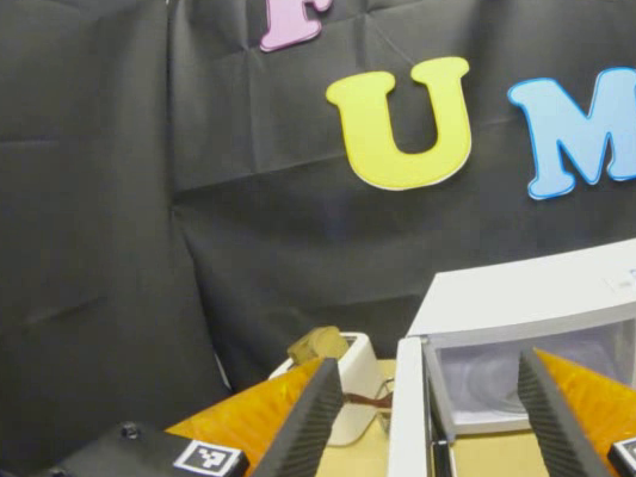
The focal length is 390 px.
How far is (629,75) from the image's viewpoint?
0.609 metres

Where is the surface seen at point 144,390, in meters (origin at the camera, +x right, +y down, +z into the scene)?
(-0.464, 0.440, 0.829)

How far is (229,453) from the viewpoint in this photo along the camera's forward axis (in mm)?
84

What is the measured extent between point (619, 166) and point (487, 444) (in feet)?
2.430

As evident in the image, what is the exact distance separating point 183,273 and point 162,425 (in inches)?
18.74

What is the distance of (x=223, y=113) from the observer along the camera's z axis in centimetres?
96.8

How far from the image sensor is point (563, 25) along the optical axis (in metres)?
0.655

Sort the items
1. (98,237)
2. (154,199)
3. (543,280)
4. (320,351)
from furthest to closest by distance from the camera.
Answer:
(154,199)
(98,237)
(320,351)
(543,280)

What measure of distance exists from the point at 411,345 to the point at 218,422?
0.406 m

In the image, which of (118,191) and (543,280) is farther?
(118,191)

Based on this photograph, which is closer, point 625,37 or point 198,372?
point 625,37

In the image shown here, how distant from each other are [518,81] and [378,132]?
367mm

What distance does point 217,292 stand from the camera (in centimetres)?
102.9

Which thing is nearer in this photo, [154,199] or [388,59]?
[388,59]

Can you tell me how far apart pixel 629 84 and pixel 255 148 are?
38.11 inches

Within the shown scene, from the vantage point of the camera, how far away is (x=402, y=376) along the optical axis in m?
0.403

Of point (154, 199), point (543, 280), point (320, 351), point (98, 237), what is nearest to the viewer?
point (543, 280)

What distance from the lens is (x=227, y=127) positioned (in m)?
0.965

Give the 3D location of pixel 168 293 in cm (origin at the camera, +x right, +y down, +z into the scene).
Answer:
(-39.8, 17.1, 94.5)

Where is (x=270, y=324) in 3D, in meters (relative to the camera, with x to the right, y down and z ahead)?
(-0.137, 0.264, 1.009)

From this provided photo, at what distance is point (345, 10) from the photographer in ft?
2.805

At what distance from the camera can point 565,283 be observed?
483 mm

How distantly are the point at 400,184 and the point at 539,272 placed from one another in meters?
0.397
